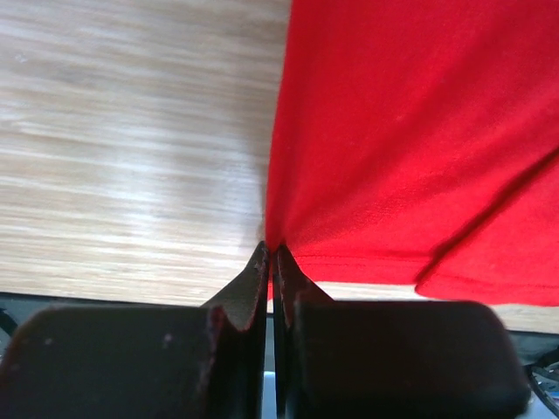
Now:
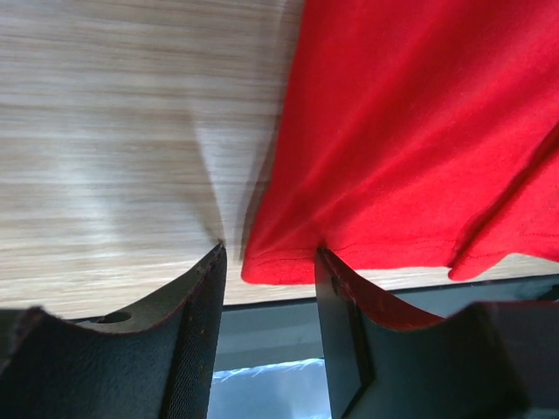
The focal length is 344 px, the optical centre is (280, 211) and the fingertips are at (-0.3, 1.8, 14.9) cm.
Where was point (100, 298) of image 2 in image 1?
[126, 286]
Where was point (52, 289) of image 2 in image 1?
[92, 273]
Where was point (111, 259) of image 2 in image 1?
[139, 257]
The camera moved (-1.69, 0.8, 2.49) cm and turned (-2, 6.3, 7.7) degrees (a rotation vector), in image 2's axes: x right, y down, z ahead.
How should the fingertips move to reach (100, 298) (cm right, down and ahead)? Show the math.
Match in image 1: (126, 286)
Lens distortion: small
Without the rotation = (126, 286) rotated by (2, -6.3, -7.7) degrees = (91, 301)
Shift in x = 91 - 100 = -9 px, too small to triangulate
Depth by eye: about 16.3 cm
Right of the camera = (x - centre x) * depth / focal length = (100 - 280) * 16.3 / 344 = -8.5 cm
Down from the camera = (y - centre y) * depth / focal length = (298 - 211) * 16.3 / 344 = 4.1 cm
From the fingertips = (right, down, depth) - fingertips = (-8.5, 4.1, 16.3) - (-0.3, 1.8, 14.9) = (-8.2, 2.3, 1.4) cm
Is that point where the fingertips would close? no
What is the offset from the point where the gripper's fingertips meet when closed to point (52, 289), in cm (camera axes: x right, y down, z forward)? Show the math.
Match in image 1: (92, 273)
Lens distortion: small
Without the rotation = (92, 273) rotated by (2, -6.3, -7.7) degrees = (51, 293)
Shift in y = 293 - 289 = 4 px, too small to triangulate
Depth by eye: about 15.0 cm
Right of the camera: about -10.1 cm
Down from the camera: about 3.4 cm
From the fingertips = (right, down, depth) - fingertips = (-10.1, 3.4, 15.0) - (-0.3, 1.8, 14.9) = (-9.8, 1.6, 0.1) cm
Is that point where the fingertips would close? no
